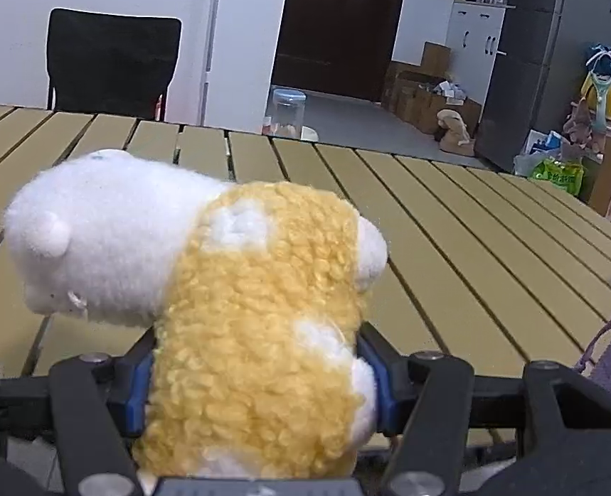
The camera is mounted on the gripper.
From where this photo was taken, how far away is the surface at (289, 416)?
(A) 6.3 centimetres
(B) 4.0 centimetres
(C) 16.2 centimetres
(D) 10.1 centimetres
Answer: D
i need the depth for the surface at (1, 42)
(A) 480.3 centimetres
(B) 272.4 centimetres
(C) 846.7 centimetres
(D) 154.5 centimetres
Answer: D
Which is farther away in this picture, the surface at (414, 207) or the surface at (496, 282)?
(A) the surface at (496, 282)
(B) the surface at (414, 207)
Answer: B
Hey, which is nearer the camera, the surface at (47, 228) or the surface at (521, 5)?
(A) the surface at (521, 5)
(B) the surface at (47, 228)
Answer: B
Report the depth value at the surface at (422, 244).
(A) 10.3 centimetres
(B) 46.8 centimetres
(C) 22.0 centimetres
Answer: B
